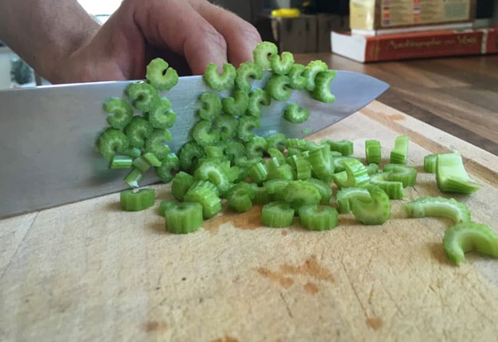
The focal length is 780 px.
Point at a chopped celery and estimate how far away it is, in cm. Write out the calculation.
Location: (437, 209)
Opposite edges: (403, 205), (470, 212)
Size in pixels = √((470 - 403)² + (212 - 205)²) = 67 px
True size ≈ 2.9 cm
Depth = focal length × true size / size in pixels = 780 × 2.9 / 67 = 33.8 cm
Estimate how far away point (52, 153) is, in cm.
37.3
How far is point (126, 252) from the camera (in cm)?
32.2
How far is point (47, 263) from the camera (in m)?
0.32
